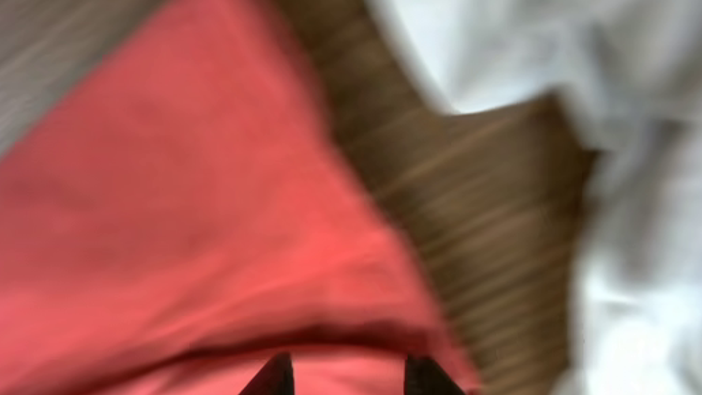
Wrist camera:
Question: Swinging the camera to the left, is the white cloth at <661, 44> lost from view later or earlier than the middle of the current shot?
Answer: Earlier

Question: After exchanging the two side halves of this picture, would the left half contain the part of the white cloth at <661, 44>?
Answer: Yes

